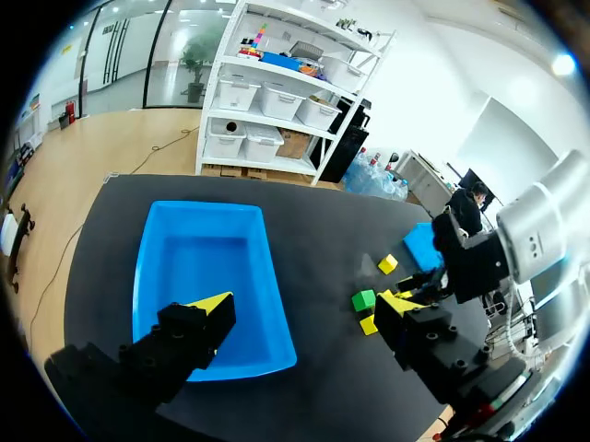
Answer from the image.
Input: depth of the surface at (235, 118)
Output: Approx. 115.7 cm.
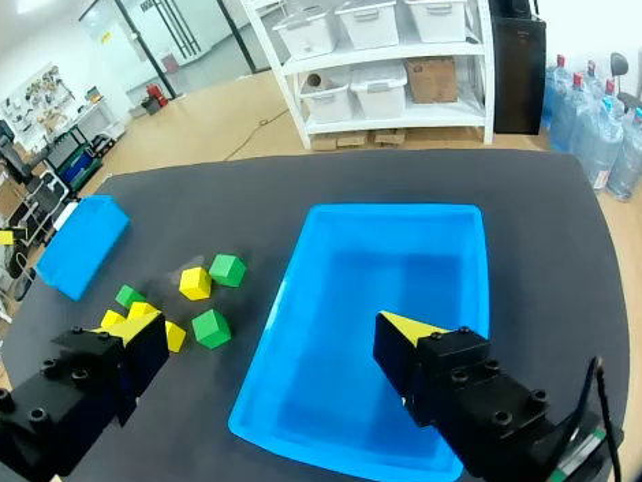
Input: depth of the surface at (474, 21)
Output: Approx. 96.5 cm.
